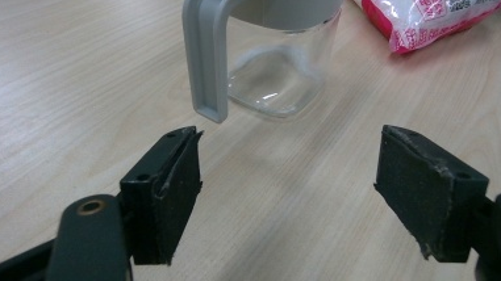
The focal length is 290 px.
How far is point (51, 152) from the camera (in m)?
0.172
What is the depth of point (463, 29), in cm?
28.9
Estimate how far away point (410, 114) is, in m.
0.205
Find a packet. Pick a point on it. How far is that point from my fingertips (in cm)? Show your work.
Where the fingertips would meet: at (293, 139), depth ≈ 11.2 cm
Packet: at (422, 3), depth ≈ 25.9 cm
Ahead = object depth − fingertip depth = 25.9 − 11.2 = 14.7 cm
Right of the fingertips ≈ 13.3 cm
Down from the fingertips ≈ -11.6 cm
Distance = √(ahead² + right² + down²) = √(14.7² + 13.3² + (-11.6)²) = 23.0 cm
